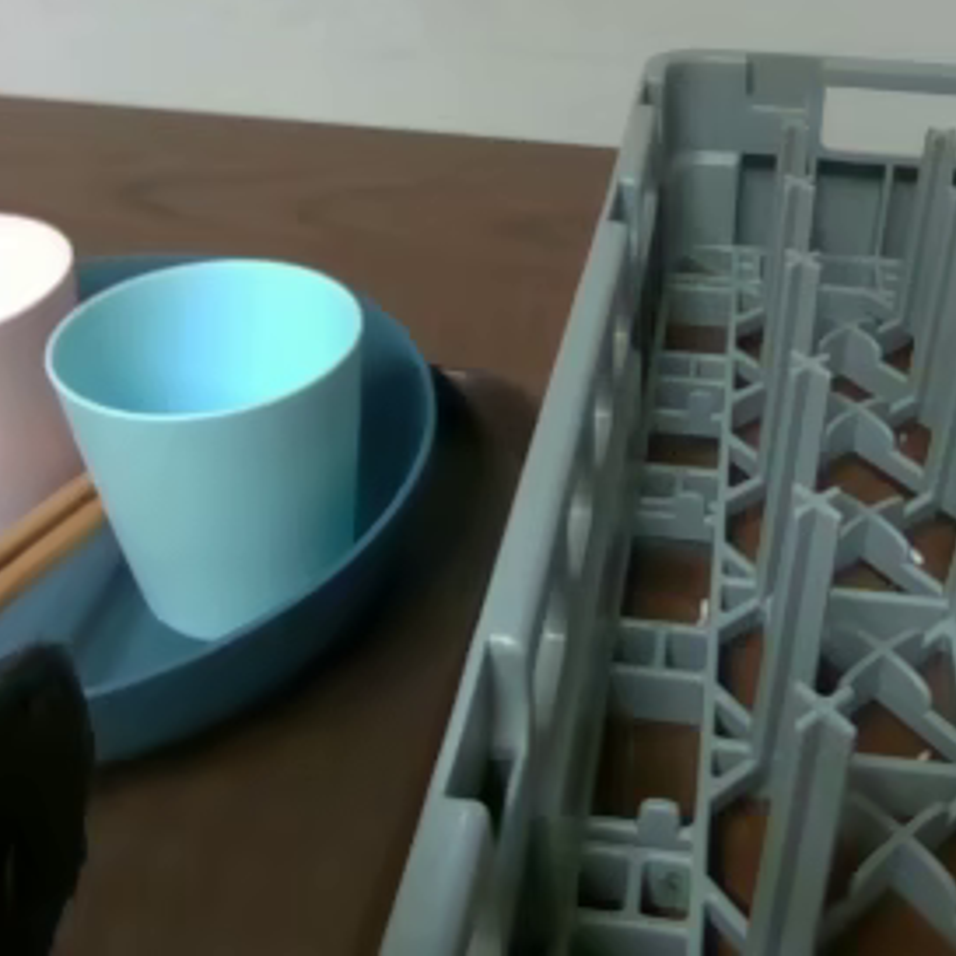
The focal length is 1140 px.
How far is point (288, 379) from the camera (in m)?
0.314
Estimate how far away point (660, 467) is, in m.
0.364
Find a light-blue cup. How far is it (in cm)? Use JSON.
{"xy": [201, 362], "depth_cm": 31.4}
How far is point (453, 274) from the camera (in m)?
0.496
